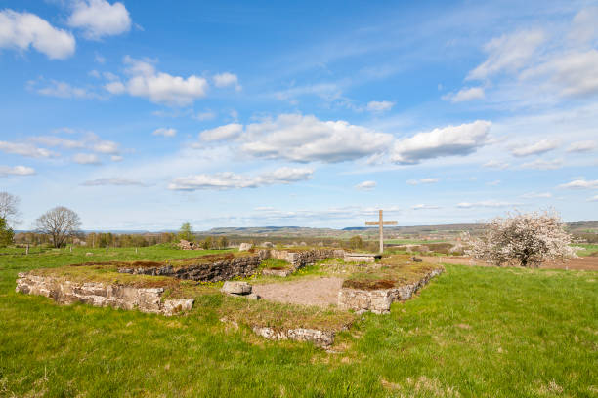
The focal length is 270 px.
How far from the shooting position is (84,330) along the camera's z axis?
7188 mm

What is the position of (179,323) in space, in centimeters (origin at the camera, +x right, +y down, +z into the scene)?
(-343, 357, 775)

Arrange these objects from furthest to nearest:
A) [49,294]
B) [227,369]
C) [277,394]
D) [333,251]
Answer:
[333,251]
[49,294]
[227,369]
[277,394]

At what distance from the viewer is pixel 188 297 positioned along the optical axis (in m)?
8.65

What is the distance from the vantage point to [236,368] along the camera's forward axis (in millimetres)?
5340

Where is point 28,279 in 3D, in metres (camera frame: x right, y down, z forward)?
(-11.09, 3.31, 11.11)

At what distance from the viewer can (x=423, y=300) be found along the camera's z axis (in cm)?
1098

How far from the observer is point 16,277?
14.7 metres

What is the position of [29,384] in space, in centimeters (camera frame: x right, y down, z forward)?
(-468, 323, 470)

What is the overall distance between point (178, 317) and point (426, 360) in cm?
681

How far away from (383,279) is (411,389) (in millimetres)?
7026

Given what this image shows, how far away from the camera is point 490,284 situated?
1379 centimetres

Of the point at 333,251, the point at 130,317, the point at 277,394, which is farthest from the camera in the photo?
the point at 333,251

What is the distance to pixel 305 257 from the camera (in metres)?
23.1

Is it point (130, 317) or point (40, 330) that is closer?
point (40, 330)

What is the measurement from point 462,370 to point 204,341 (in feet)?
18.7

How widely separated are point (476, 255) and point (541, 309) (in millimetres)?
23186

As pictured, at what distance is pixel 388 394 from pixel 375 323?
386 cm

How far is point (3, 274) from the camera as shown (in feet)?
50.0

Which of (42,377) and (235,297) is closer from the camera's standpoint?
(42,377)

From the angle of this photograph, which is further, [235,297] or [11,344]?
[235,297]

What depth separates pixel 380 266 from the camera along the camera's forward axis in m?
18.2

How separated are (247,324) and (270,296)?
5325mm
